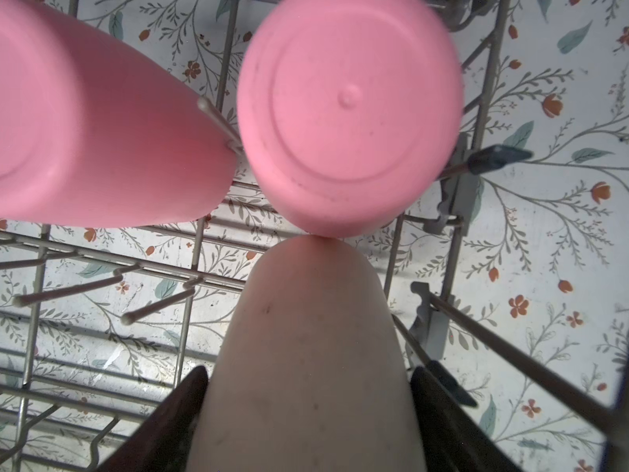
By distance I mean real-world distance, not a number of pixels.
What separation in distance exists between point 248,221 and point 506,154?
0.570ft

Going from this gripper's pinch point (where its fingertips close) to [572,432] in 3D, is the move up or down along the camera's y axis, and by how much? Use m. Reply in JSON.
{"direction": "down", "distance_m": 0.101}

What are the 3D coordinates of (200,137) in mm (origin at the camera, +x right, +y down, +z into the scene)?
(-54, -43, 123)

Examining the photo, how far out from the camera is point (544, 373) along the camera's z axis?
0.246 feet

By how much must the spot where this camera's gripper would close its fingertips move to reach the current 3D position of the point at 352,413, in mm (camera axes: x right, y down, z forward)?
(12, -7, -29)

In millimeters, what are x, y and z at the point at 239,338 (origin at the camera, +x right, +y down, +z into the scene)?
(-23, 30, 83)

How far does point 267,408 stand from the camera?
65 mm

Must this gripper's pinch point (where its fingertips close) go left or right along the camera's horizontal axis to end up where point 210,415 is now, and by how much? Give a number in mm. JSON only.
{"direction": "left", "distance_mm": 24}

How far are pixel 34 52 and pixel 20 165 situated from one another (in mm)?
28

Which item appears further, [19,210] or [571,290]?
[571,290]

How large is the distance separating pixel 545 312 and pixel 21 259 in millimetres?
436

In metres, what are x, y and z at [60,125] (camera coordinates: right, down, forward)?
(-0.069, -0.028, 0.070)

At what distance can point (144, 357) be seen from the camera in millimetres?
223

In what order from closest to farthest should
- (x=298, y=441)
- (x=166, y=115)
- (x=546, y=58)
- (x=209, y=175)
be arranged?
1. (x=298, y=441)
2. (x=166, y=115)
3. (x=209, y=175)
4. (x=546, y=58)

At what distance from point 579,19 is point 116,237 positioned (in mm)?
403

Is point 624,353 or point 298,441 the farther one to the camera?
point 624,353

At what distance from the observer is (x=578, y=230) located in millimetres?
214

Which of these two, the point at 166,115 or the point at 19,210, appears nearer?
the point at 19,210

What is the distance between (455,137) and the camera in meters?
0.07

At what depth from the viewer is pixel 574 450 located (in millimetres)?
222

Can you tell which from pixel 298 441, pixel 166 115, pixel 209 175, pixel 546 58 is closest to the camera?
pixel 298 441

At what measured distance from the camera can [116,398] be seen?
0.736 feet

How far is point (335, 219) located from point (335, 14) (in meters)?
0.05

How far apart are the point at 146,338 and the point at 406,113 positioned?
0.25 meters

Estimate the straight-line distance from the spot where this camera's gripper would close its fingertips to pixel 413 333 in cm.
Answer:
7.4

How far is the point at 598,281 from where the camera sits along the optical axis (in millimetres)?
216

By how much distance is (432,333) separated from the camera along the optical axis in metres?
0.14
